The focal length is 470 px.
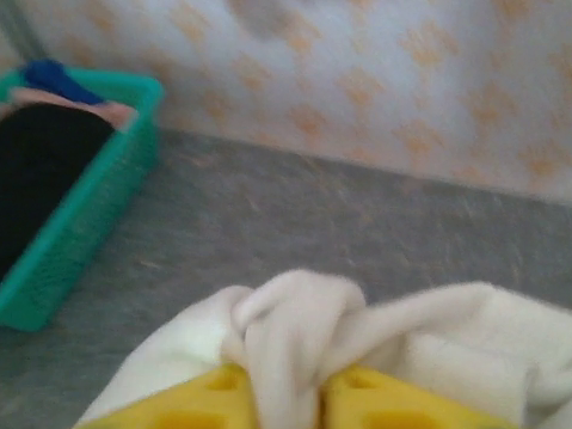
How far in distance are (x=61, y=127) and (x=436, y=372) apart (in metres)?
0.579

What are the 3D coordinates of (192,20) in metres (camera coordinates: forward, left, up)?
(0.557, 0.112, 0.233)

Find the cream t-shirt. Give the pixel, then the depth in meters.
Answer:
[301,339], 0.086 meters

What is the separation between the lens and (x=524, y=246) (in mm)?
489

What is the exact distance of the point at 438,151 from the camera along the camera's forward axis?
562mm

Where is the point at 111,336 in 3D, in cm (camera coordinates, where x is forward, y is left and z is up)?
(49.3, 18.3, -12.7)

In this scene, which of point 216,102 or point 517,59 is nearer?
point 517,59

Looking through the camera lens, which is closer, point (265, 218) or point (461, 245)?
point (461, 245)

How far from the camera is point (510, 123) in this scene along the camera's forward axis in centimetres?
49.5

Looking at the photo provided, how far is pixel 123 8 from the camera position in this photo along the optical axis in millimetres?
585

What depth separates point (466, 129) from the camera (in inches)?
20.58

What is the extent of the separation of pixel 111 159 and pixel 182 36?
188 mm

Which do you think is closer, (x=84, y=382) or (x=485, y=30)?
(x=485, y=30)

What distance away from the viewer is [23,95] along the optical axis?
62.8 cm

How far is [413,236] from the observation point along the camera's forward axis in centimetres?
51.7

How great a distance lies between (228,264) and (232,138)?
21.2cm

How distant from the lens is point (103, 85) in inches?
24.32

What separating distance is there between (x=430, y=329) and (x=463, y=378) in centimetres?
1.2
